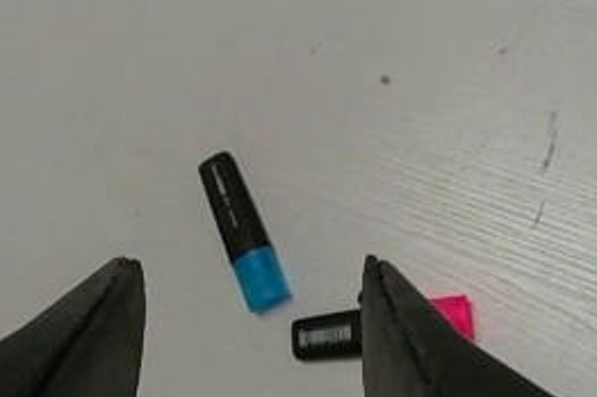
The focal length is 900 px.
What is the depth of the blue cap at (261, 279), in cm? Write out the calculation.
True span ≈ 3.4 cm
Endpoints: (251, 252), (271, 306)
Apparent span = √((271 - 251)² + (306 - 252)²) = 58 px
Depth = focal length · true span / apparent span = 900 · 3.4 / 58 = 52.8 cm
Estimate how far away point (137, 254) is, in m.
0.595
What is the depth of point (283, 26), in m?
0.596
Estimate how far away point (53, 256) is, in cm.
62.3
